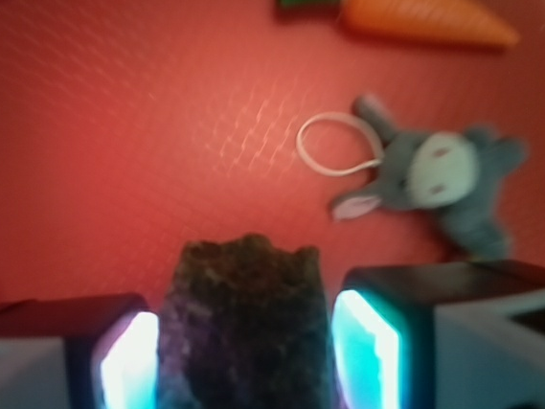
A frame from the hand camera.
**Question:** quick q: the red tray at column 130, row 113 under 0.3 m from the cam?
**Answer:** Yep.

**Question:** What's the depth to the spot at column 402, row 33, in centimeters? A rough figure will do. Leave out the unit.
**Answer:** 15

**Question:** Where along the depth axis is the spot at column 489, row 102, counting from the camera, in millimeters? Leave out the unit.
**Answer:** 167

